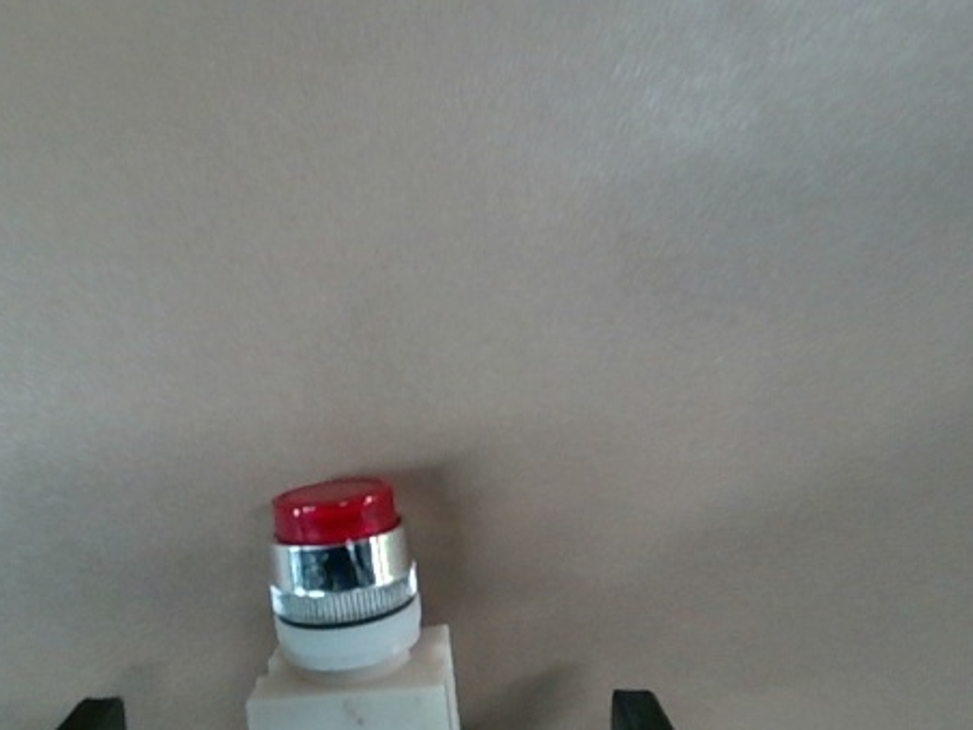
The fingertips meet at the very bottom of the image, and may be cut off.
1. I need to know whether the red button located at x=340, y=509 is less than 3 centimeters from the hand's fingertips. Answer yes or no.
No
